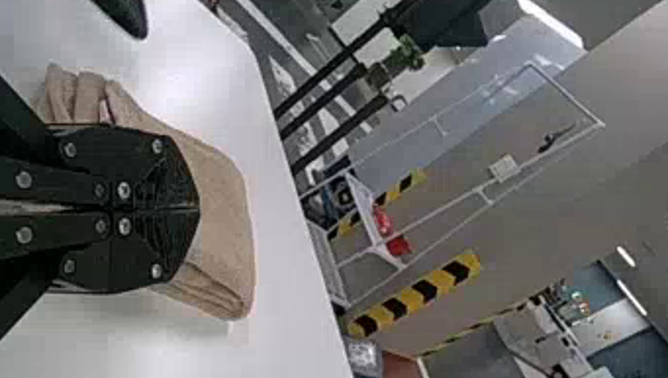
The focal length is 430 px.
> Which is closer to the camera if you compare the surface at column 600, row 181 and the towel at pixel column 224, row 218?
The towel at pixel column 224, row 218.
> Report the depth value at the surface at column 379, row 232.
2.13 metres.
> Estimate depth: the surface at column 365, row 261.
2.40 metres.
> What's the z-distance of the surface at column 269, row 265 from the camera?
0.48 metres.
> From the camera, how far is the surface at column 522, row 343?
6.01 metres.
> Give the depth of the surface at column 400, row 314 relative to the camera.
2.22 metres.
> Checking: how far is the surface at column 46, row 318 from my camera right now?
0.24 metres.
